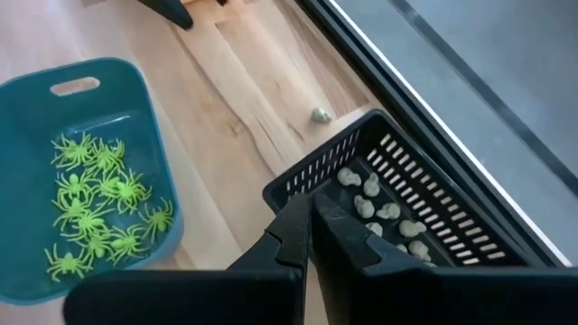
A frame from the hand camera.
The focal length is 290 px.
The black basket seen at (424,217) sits 23.4 centimeters from the camera.
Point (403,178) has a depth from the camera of 23.4 centimeters.
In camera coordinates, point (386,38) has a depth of 141.6 centimeters.
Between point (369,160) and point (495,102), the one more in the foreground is point (369,160).
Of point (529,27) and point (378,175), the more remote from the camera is point (529,27).
